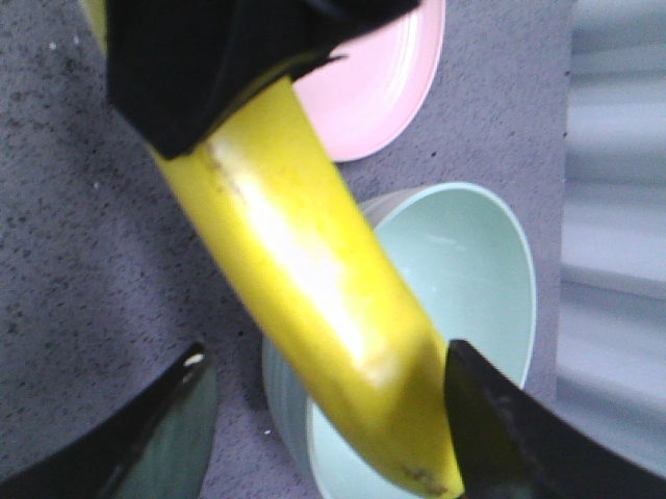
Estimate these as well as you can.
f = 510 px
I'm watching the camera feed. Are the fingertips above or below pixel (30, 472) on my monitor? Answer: Above.
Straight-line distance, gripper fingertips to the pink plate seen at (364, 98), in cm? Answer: 25.0 cm.
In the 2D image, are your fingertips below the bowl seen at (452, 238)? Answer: Yes.
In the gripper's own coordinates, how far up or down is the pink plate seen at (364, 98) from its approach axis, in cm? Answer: 4.0 cm up.
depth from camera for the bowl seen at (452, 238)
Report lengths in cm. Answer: 34.6 cm.
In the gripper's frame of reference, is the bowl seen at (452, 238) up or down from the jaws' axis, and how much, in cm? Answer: 5.0 cm down.
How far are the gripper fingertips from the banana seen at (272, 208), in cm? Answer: 4.3 cm.
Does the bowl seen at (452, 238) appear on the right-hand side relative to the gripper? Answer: Yes.
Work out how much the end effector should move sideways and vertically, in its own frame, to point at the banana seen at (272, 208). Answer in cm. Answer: 1.6 cm left; 3.5 cm up.
